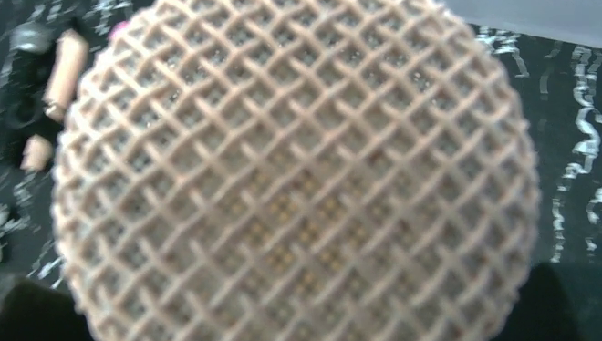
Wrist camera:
[INFO] the spot at (521, 6) compared to the spot at (10, 120), nearer: the spot at (521, 6)
[INFO] depth of the spot at (9, 263): 58 centimeters
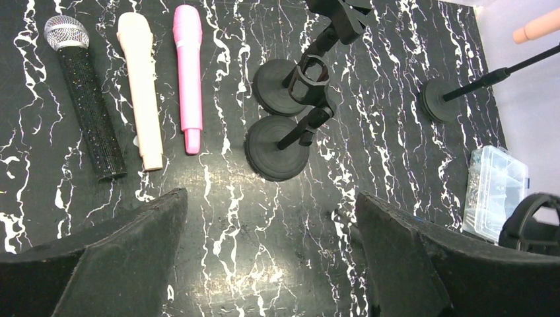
[INFO] the spot at (421, 201) compared to the spot at (291, 230), nearer: the spot at (291, 230)
[INFO] depth of the spot at (57, 70): 41 centimeters
